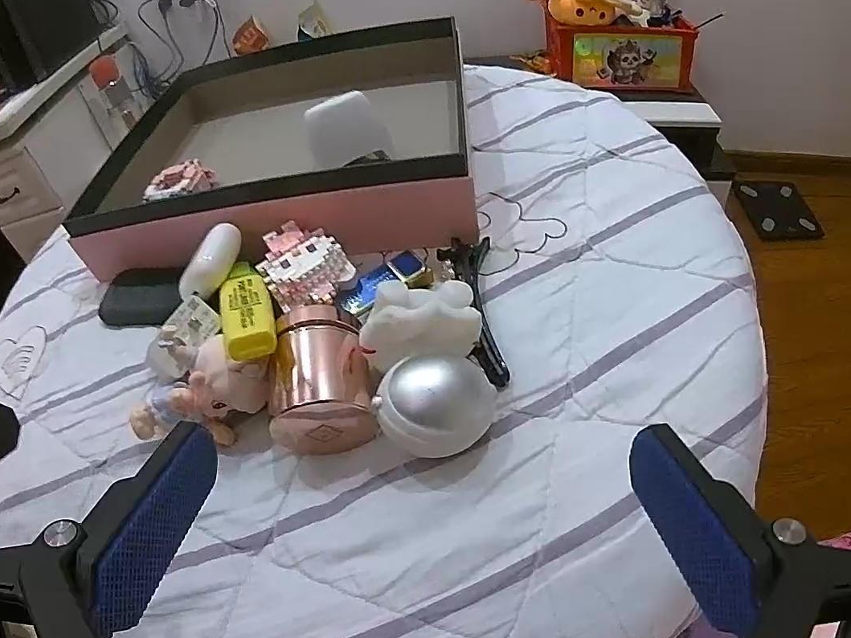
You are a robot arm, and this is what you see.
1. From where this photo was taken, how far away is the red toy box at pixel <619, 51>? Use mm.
around 915 millimetres
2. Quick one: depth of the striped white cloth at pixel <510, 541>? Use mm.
around 170 millimetres
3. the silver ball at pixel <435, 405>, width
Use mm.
around 47 millimetres
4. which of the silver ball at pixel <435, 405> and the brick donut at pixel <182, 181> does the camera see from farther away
the brick donut
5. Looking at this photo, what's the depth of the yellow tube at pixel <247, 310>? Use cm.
around 21.4 centimetres
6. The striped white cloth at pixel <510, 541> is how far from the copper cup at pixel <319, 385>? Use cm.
around 9.8 centimetres
